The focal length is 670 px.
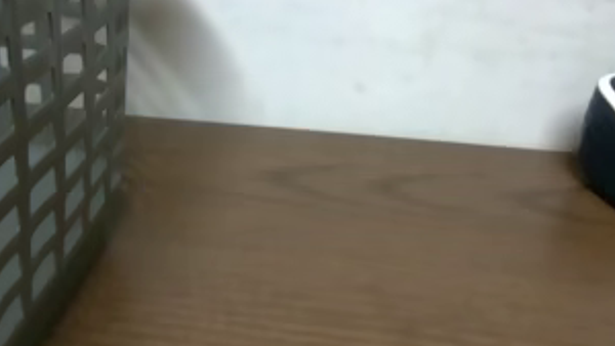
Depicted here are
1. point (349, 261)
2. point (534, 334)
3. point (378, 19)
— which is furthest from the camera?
point (378, 19)

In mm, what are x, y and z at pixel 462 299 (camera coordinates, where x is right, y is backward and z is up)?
(96, -406, -79)

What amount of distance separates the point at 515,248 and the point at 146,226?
0.846 ft

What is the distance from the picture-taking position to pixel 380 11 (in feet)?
1.906

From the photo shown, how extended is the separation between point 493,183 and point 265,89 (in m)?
0.219

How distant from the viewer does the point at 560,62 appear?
59.0 centimetres

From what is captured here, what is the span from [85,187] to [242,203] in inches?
5.79

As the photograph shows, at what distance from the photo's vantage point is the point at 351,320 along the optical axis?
38.0 centimetres

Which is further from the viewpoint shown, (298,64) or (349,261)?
(298,64)

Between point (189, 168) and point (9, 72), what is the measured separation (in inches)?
11.38

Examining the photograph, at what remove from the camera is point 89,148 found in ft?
1.193

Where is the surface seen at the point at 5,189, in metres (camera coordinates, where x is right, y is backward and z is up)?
(-0.121, -0.268, -0.007)

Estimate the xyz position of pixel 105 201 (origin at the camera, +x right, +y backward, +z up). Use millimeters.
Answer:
(-126, -418, -18)

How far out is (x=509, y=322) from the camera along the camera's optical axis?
38.7 centimetres

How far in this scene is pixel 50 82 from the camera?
295 mm

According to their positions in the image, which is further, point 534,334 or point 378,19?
point 378,19

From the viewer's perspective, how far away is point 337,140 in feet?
2.003

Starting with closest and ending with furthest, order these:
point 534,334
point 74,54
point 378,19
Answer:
point 74,54
point 534,334
point 378,19

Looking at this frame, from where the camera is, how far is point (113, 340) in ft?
1.157

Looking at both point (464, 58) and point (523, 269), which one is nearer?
point (523, 269)

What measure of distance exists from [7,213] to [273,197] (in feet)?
0.835

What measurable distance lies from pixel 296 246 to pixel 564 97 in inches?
12.16

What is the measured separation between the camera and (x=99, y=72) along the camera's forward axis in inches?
14.11
